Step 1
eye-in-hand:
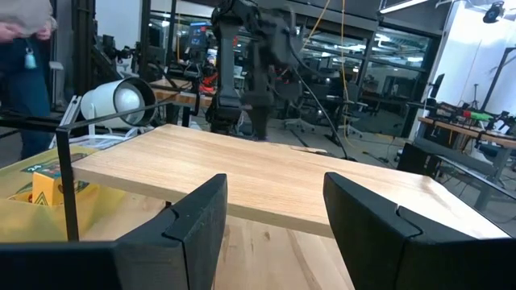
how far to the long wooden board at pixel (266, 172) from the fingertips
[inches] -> 7.3 inches.
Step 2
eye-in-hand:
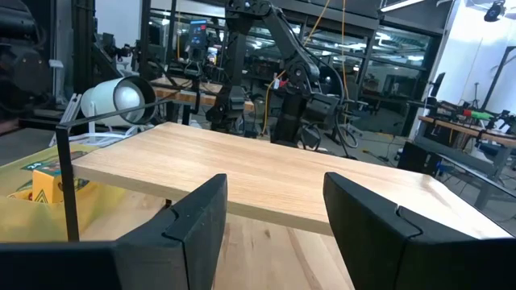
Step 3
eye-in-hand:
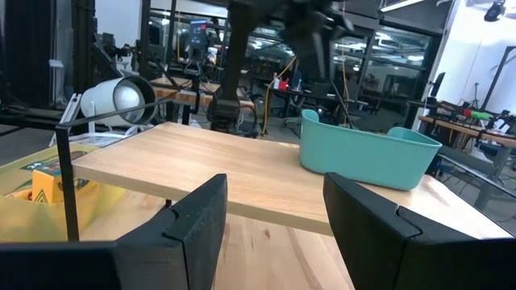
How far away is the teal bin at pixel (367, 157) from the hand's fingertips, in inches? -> 8.6 inches.
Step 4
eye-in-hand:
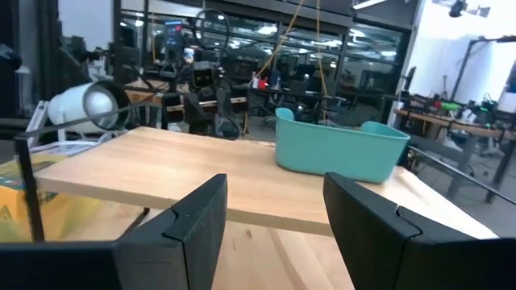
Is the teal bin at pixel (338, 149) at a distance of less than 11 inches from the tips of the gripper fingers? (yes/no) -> Yes.
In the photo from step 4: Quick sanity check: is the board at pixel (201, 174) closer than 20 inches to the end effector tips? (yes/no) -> Yes.
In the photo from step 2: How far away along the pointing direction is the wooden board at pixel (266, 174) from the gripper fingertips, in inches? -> 6.3 inches.
